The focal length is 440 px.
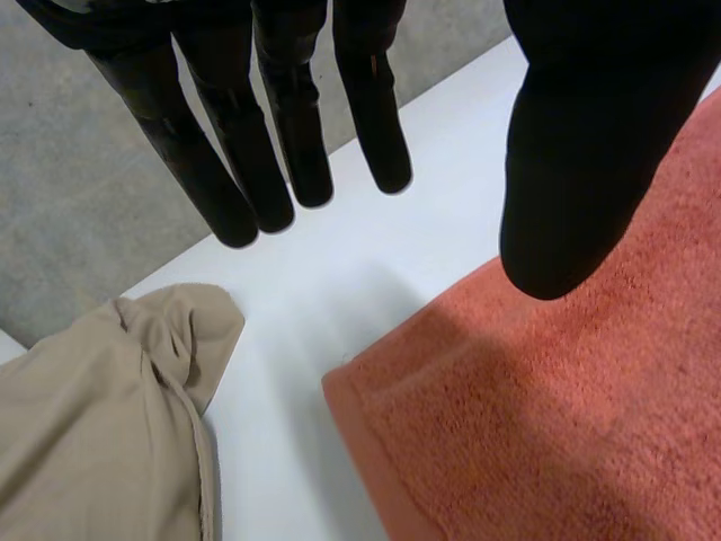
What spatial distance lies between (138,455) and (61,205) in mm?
408

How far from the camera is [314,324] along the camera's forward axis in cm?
28.0

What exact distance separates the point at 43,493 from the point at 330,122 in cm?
43.8

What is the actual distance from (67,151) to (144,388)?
0.377m

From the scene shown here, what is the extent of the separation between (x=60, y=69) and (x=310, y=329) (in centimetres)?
38.6

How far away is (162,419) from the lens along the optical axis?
208 millimetres

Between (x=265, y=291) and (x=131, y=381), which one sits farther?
(x=265, y=291)

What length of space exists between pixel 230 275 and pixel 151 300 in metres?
0.090

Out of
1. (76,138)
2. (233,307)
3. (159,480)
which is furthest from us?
(76,138)

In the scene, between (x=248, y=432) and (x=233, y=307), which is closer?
(x=248, y=432)

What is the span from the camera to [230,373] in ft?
0.929

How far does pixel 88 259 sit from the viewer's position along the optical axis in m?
0.527

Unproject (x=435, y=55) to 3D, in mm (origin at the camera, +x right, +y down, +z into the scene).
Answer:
(86, -255, 514)

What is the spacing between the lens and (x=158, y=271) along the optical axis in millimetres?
538

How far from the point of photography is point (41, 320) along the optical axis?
55.0 cm

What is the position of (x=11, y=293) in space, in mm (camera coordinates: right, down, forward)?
(-417, 23, 522)

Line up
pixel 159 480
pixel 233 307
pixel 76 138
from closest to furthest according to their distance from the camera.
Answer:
pixel 159 480 → pixel 233 307 → pixel 76 138

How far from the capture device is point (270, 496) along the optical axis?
198 mm

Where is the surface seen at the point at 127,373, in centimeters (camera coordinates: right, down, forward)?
(-11.9, 5.1, 22.5)

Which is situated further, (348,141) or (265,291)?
(348,141)

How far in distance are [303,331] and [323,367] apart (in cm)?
4.0

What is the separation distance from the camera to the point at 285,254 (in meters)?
0.374

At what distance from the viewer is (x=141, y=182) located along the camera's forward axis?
0.502 meters
